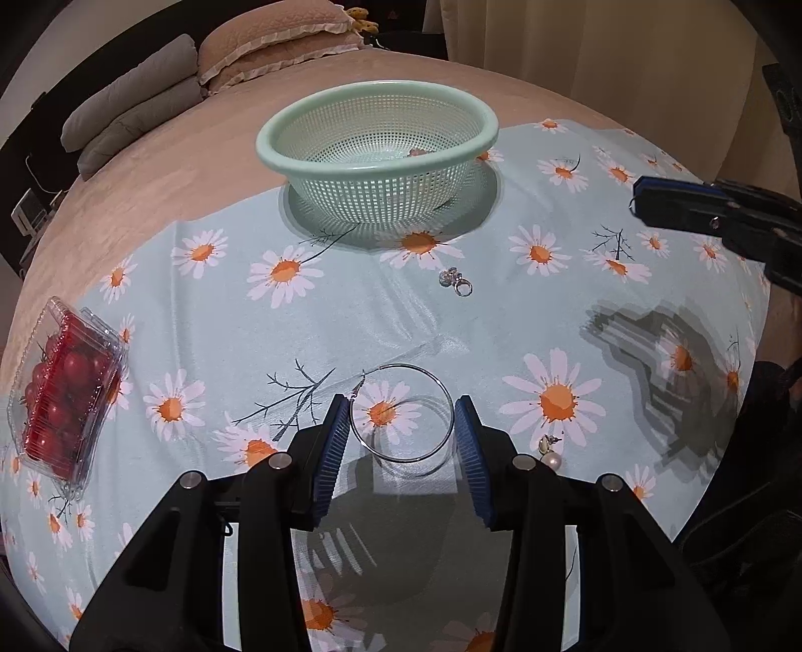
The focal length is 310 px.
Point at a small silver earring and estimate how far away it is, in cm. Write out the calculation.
Location: (456, 280)
Edge pixels: (442, 270), (468, 296)
Span in the image = √((468 − 442)² + (296 − 270)²) = 37 px
Real span ≈ 2.7 cm
Depth = focal length × real span ÷ span in the image = 310 × 2.7 ÷ 37 = 22.6 cm
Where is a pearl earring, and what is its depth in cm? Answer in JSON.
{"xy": [550, 455], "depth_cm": 14.5}
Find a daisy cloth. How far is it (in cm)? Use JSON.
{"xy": [210, 311], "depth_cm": 20.2}
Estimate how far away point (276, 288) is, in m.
0.21
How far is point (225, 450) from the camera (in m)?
0.15
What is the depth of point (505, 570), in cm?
11.6
